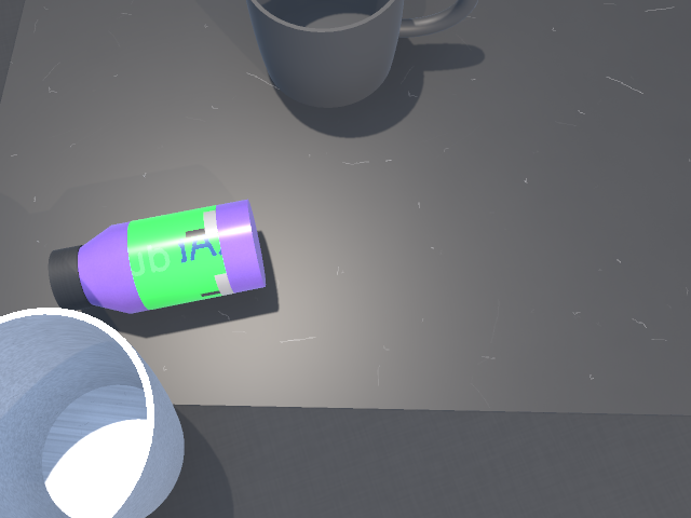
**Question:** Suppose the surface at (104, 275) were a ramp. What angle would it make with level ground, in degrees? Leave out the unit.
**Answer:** 36

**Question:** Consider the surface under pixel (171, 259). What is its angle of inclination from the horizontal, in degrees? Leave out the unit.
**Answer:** 23

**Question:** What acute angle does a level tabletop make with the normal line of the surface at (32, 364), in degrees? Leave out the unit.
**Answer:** 7

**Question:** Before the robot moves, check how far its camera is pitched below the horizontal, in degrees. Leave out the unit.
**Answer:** 69

